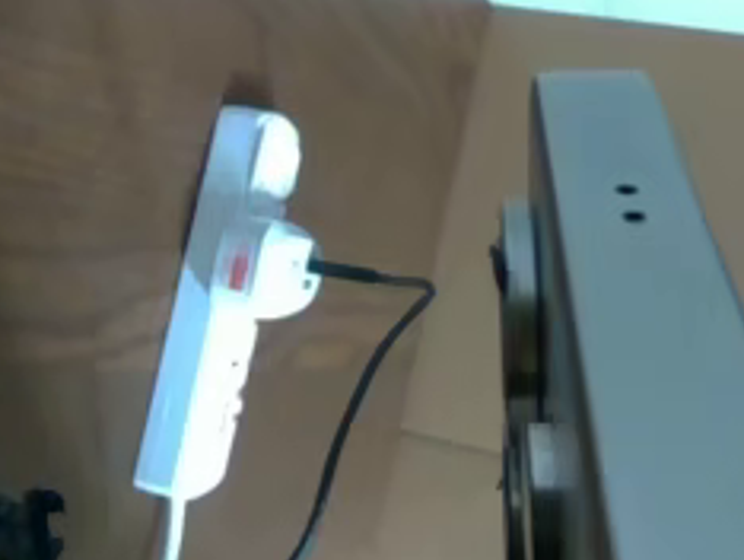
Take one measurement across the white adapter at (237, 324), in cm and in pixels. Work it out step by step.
True size ≈ 21.0 cm
Edge pixels: (199, 493), (285, 118)
Size in the image = √((285 − 199)² + (493 − 118)²) = 385 px
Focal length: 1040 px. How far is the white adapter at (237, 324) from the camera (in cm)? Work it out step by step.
Distance = focal length × true size / size in the image = 1040 × 21.0 / 385 = 56.7 cm
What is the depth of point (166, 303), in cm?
53.9
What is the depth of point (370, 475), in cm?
88.7
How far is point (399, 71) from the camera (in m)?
0.805
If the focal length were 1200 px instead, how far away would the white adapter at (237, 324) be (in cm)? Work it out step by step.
Distance = focal length × true size / size in the image = 1200 × 21.0 / 385 = 65.5 cm
